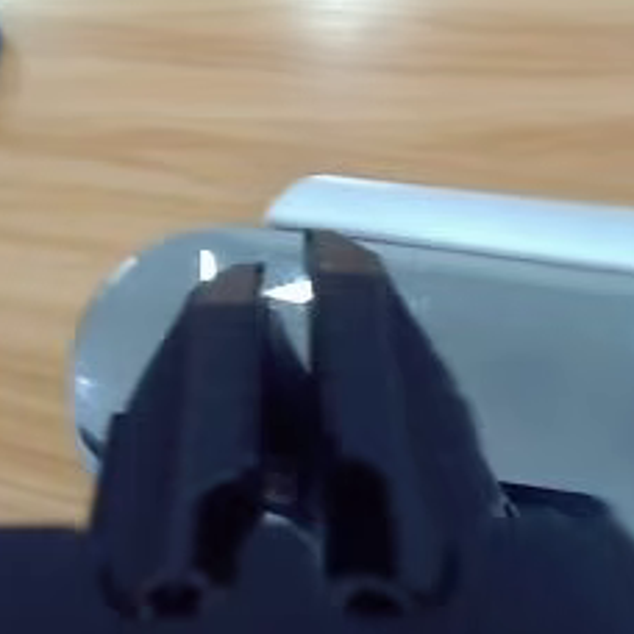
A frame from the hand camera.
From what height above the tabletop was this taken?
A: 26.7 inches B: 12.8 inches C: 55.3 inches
B
